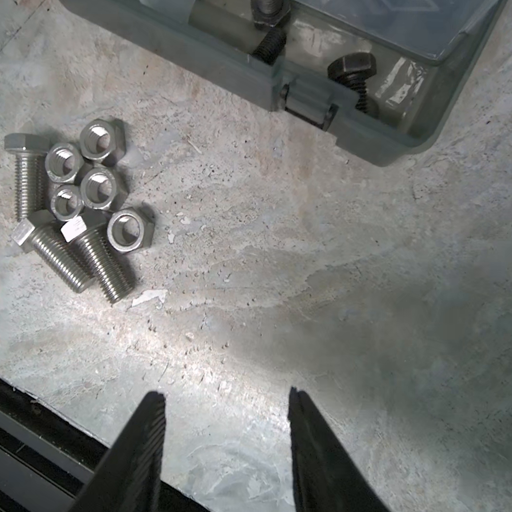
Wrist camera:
To shift the view from the black screw located at x=351, y=68 toward the silver screw located at x=28, y=147, should the camera pan left or right?
left
Suppose a caption reads 'the black screw located at x=351, y=68 appears on the right side of the silver nut located at x=102, y=143'. Is the caption correct?
yes
To slide the silver nut located at x=102, y=143 to the nearest side edge of the photo, which way should it move, right or left?
left
Suppose the wrist-camera picture is spun 180 degrees. Of the black screw located at x=351, y=68 or the silver screw located at x=28, y=147, which ends up closer to the image's bottom?
the black screw
